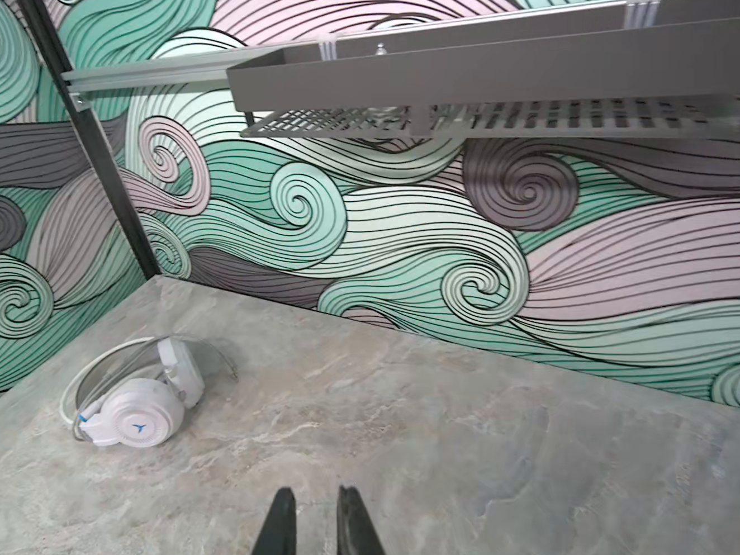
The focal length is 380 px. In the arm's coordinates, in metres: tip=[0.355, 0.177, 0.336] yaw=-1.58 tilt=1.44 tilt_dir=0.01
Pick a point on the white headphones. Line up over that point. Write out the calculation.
White headphones: pixel (126, 407)
Where the gripper would land: below the picture
Error right in the picture ≈ -0.264 m
Error up in the picture ≈ 0.263 m
Picture right, in the arm's axes = (cos(yaw), sin(yaw)) = (cos(-1.58), sin(-1.58)) = (-0.009, -1.000)
Picture up, in the arm's axes = (-sin(yaw), cos(yaw)) = (1.000, -0.009)
Move = error right × picture right + error up × picture up = -0.264 × (-0.009, -1.000) + 0.263 × (1.000, -0.009) = (0.265, 0.262) m
Goal = tip + move = (0.355, 0.177) + (0.265, 0.262) = (0.620, 0.439) m
Distance to move = √(0.265² + 0.262²) = 0.373 m
Lined up before moving (within 0.02 m)? 0.373 ≥ 0.02, so no
